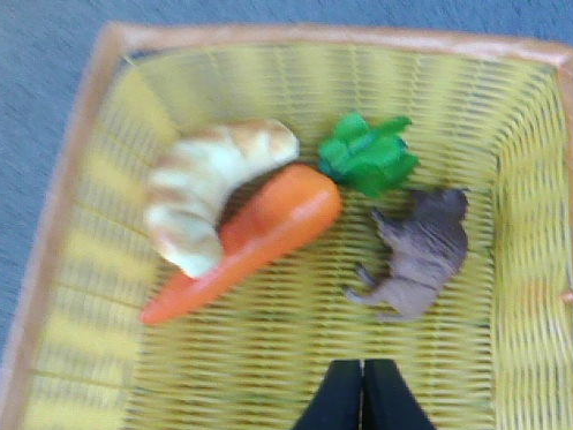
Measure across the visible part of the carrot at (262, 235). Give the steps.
True span ≈ 12.9 cm
Endpoints: (166, 320), (328, 178)
Span in the image = sqrt((328 - 166)^2 + (320 - 178)^2) = 215 px
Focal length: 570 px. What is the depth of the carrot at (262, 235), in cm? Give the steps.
Depth = focal length * true span / span in the image = 570 * 12.9 / 215 = 34.2 cm
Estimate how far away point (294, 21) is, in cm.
42.5
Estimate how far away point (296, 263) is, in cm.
36.2
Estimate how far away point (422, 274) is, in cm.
33.3
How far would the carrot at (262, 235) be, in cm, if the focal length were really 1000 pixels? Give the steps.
Depth = focal length * true span / span in the image = 1000 * 12.9 / 215 = 60.0 cm
